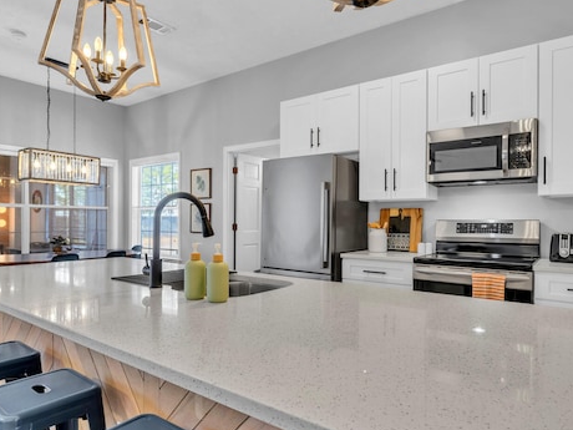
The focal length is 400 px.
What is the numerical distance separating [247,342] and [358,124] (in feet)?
9.55

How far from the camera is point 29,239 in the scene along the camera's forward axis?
5.66 meters

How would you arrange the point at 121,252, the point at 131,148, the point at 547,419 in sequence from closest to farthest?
the point at 547,419 → the point at 121,252 → the point at 131,148

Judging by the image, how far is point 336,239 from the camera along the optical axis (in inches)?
136

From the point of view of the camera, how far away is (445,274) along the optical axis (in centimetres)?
278

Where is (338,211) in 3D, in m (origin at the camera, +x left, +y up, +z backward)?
(-0.45, 0.03, -3.48)

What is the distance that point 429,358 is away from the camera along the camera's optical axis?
88 cm

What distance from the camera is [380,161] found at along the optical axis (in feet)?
11.4

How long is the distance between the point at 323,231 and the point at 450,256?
1.04 m

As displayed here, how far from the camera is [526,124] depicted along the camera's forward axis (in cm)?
275

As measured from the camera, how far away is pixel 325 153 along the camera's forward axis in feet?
12.1

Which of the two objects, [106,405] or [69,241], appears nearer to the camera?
[106,405]

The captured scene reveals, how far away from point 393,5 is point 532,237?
2.26m

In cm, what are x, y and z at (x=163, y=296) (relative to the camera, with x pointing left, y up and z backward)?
(49, -33, -162)

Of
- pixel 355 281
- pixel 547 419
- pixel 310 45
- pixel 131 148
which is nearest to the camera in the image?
pixel 547 419

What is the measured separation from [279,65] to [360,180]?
1.93 m

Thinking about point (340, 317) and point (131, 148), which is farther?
point (131, 148)

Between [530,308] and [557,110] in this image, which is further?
[557,110]

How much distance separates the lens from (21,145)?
5536mm

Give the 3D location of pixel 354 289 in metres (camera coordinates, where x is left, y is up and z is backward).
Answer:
(-0.31, -0.34, -1.80)

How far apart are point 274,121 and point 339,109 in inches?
45.9

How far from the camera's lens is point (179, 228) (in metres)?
5.86

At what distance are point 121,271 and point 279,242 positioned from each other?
169 centimetres
